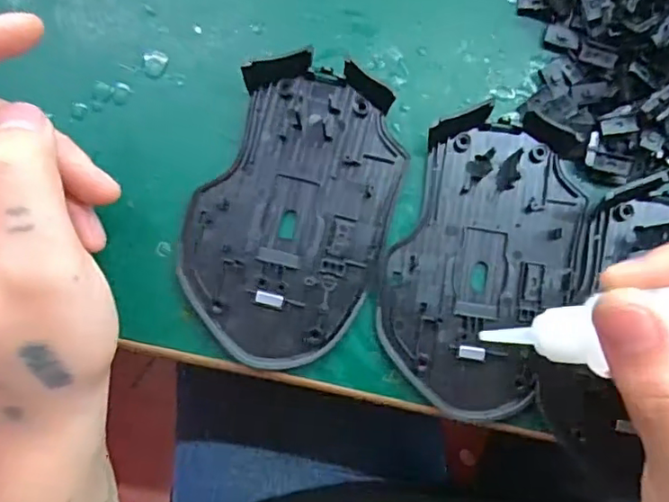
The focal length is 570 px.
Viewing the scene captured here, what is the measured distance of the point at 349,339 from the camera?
21.9 cm

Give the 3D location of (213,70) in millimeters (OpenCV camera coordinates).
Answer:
(-48, -71, 228)

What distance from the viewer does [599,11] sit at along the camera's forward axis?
21.2 centimetres

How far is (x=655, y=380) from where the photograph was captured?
0.425 ft

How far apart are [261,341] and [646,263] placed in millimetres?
135

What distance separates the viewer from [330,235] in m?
0.22

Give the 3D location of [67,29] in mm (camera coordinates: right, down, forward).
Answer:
(-103, -86, 227)

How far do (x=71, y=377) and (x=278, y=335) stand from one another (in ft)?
0.23

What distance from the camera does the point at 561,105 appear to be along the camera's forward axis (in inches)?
8.72

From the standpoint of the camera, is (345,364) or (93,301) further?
(345,364)

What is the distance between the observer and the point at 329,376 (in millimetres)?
221

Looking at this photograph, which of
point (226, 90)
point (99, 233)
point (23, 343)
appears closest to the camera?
point (23, 343)

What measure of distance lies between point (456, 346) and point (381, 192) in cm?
6.6

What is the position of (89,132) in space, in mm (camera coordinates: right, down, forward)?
(-93, -45, 222)

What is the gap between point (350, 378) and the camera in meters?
0.22

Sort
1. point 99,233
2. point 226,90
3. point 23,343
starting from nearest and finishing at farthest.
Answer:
point 23,343, point 99,233, point 226,90

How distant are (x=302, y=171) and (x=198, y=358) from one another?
8.2 centimetres

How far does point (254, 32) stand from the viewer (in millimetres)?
230

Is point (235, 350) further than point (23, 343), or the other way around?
point (235, 350)

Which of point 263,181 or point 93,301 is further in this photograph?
point 263,181

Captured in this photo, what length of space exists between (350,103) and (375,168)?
28mm

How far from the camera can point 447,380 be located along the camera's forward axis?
8.54 inches

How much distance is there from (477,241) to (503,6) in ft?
0.31
